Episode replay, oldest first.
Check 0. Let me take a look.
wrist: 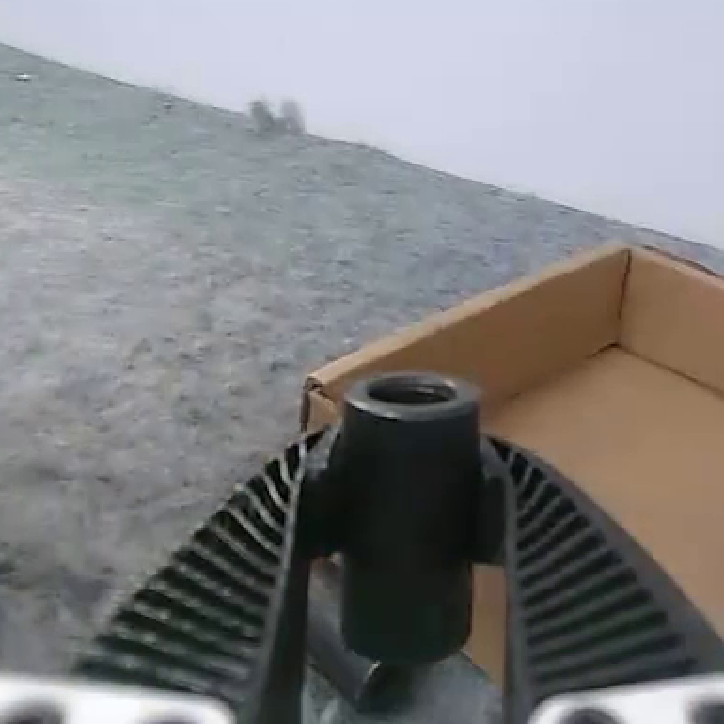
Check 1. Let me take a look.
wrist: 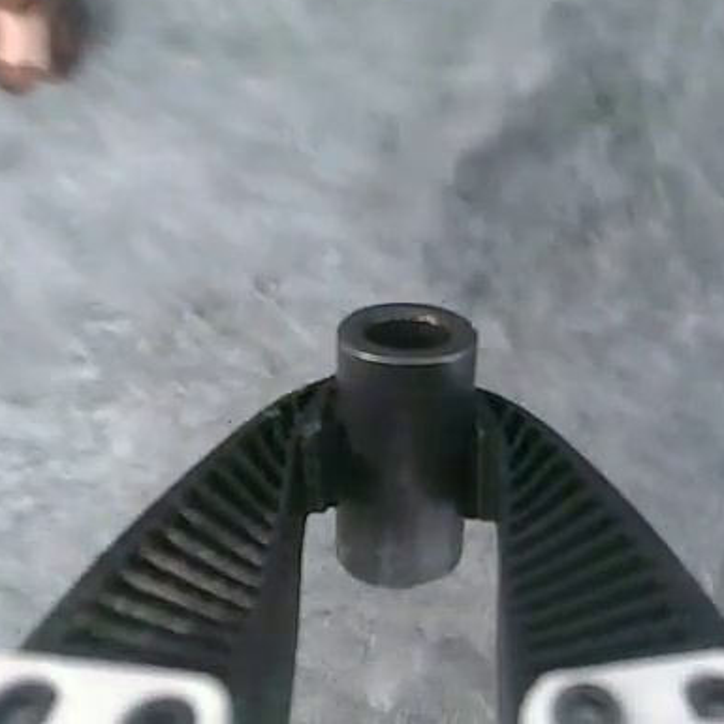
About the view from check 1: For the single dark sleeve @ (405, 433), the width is 1.7 centimeters.
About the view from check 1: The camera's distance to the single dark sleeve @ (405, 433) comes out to 11.1 centimeters.
